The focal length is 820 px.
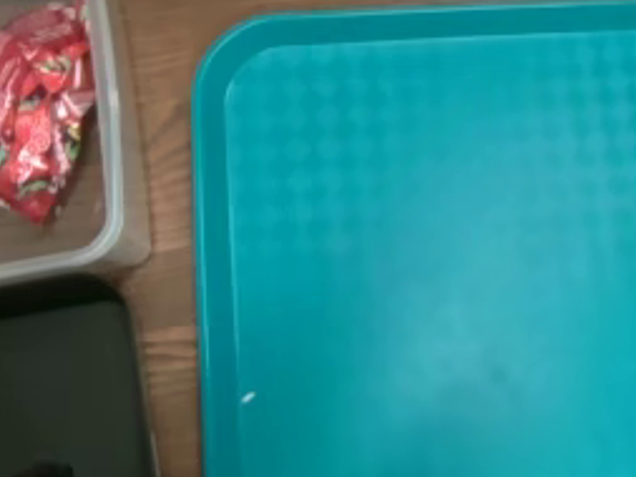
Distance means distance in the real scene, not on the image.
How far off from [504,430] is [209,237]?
0.18m

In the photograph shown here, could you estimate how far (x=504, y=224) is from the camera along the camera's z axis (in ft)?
1.46

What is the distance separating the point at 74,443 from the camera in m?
0.44

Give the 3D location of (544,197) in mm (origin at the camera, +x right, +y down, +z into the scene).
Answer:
(127, -23, 445)

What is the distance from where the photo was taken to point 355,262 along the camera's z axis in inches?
17.61

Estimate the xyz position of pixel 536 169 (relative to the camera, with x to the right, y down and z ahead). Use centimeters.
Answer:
(12.3, -3.9, 44.8)

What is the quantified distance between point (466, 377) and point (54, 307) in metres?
0.22

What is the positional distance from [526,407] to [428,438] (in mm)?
55

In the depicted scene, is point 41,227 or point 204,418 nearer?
point 204,418

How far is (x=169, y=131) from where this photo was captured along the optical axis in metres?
0.47

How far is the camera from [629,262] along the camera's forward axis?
1.428 feet

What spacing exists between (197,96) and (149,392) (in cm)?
15.6

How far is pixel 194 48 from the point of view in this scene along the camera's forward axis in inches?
18.72

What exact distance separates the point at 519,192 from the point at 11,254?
271 mm

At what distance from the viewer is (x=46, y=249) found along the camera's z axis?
1.510ft

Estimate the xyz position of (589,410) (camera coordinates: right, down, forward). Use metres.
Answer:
(0.146, 0.093, 0.424)

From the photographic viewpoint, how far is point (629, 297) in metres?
0.43

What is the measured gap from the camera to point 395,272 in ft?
1.46

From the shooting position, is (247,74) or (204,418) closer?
(204,418)

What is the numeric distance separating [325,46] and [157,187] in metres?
0.12
